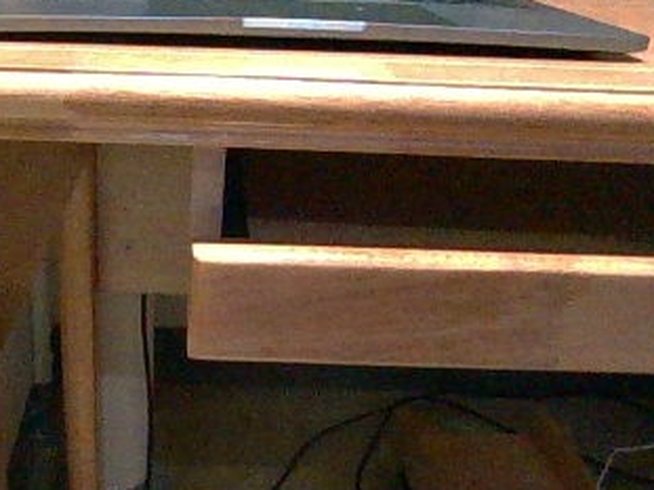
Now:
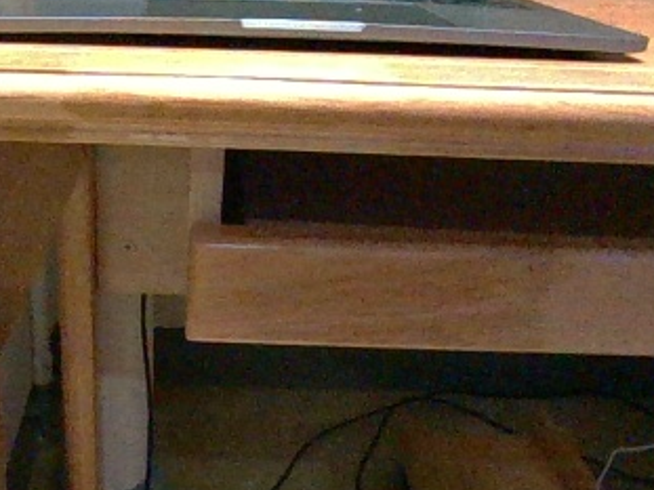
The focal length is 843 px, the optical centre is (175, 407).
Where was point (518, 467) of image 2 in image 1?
[517, 467]
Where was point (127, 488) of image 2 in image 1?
[127, 488]
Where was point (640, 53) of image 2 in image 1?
[641, 53]
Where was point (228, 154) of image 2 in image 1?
[229, 154]
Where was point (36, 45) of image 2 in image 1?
[38, 43]
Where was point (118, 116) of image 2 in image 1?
[121, 115]
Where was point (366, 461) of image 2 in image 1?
[366, 461]
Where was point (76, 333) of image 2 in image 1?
[76, 332]
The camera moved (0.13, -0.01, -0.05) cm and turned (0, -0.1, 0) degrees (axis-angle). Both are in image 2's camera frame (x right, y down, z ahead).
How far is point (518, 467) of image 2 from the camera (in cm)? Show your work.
In image 1: (517, 467)
Lens distortion: small
Without the rotation = (517, 467) rotated by (0, 0.1, 0) degrees = (519, 467)
Parallax in x = 519 - 518 = 1 px, too small to triangulate
Depth ~ 117.7 cm
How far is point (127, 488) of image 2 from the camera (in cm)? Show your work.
In image 1: (127, 488)
Lens distortion: small
Without the rotation = (127, 488) rotated by (0, 0.1, 0) degrees = (128, 488)
Parallax in x = 128 - 127 = 1 px, too small to triangulate
Depth ~ 107.1 cm
